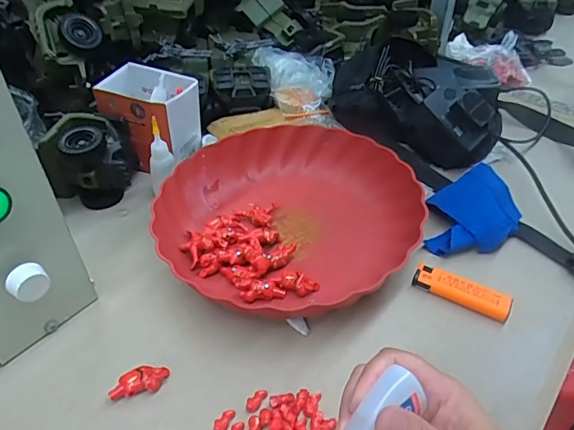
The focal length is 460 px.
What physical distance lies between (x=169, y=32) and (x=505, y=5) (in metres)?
0.66

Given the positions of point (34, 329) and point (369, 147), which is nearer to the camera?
point (34, 329)

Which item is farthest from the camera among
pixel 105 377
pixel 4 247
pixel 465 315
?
pixel 465 315

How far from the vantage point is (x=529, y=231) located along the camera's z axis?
0.47 metres

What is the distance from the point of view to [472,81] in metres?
0.61

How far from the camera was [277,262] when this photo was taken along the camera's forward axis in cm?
42.2

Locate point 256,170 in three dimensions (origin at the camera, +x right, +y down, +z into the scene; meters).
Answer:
(-0.035, -0.050, 0.525)

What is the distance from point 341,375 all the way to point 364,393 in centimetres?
9.8

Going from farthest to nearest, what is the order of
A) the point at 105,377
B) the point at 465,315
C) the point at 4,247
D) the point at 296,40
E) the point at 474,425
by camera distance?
the point at 296,40, the point at 465,315, the point at 105,377, the point at 4,247, the point at 474,425

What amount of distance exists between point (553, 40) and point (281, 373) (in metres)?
0.88

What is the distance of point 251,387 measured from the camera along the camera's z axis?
34.5 cm

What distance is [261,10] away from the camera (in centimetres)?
71.2

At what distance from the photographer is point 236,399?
338mm

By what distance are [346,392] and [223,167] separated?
0.31 metres

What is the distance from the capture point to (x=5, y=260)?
0.32 m

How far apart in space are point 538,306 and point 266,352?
240 millimetres

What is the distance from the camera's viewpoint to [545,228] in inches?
18.41

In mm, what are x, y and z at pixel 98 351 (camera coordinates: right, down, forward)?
(-151, 110, 371)

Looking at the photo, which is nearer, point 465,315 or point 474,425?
point 474,425

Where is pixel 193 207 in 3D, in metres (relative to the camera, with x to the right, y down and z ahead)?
(-0.098, -0.008, 0.483)

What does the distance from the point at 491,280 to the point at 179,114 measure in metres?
0.36

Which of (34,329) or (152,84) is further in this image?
(152,84)

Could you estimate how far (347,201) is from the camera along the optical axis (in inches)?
19.27
